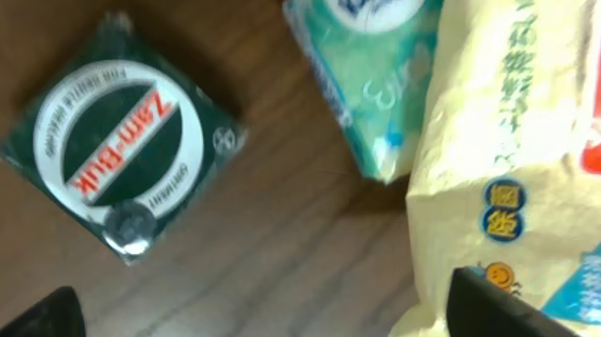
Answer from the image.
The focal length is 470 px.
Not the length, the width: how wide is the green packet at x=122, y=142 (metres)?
My estimate is 0.061 m.
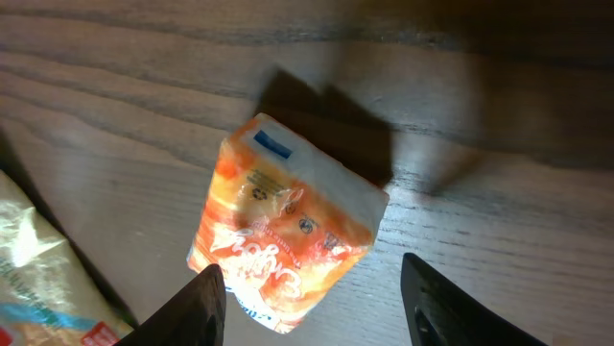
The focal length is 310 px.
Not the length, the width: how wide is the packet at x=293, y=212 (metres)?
My estimate is 0.049 m.
